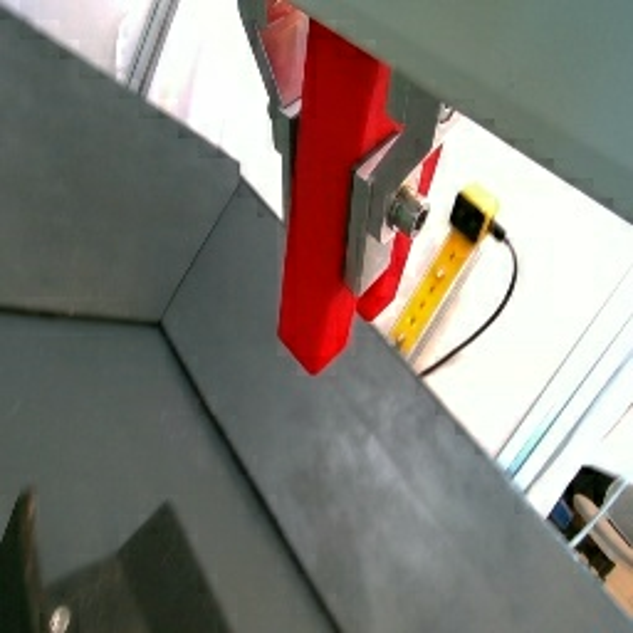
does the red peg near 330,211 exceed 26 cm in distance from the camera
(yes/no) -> no
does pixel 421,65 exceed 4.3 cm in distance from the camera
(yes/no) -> yes
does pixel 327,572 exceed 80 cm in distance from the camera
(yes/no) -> no
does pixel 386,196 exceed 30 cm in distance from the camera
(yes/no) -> no
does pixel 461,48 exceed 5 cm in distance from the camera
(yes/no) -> yes
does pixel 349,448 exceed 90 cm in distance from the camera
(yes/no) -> no
